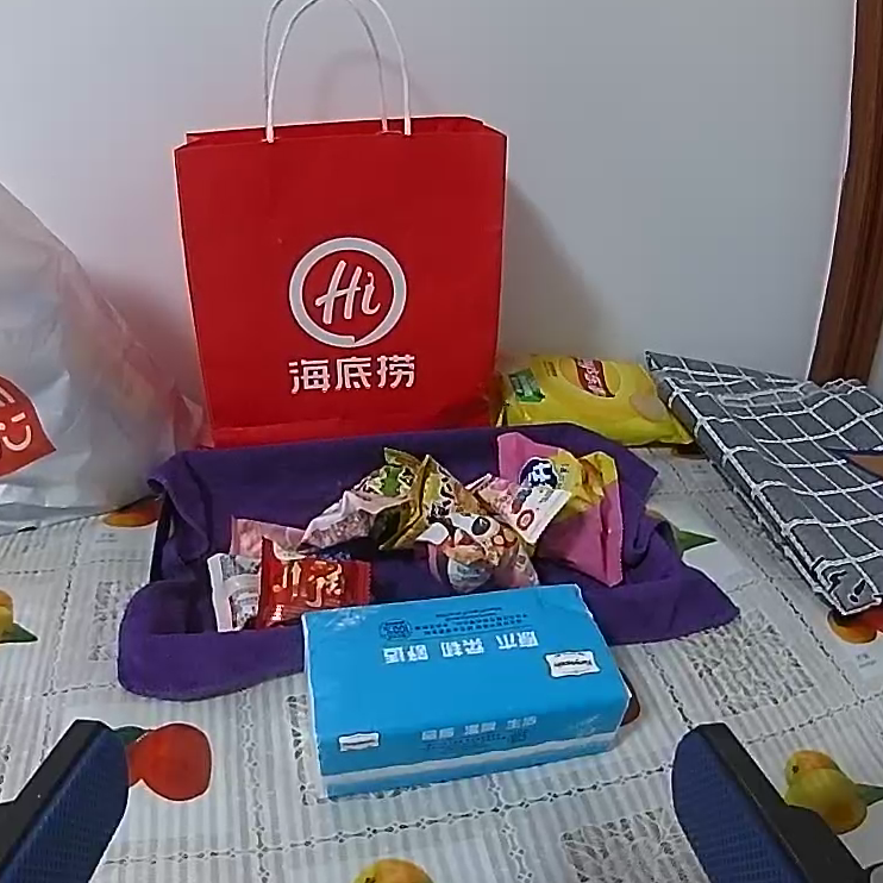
wondering how long the blue tissue pack near (469,682) is
[A] 1.6 inches
[B] 3.1 inches
[C] 6.0 inches
[D] 11.4 inches
-> [C]
Distance from the purple cloth near (171,650) to the blue tissue pack near (469,682)?
[A] 6.7 inches
[B] 4.3 inches
-> [A]
Quick check: width of the blue tissue pack near (469,682)?
[A] 11.7 inches
[B] 2.1 inches
[C] 6.6 inches
[D] 3.7 inches
-> [D]
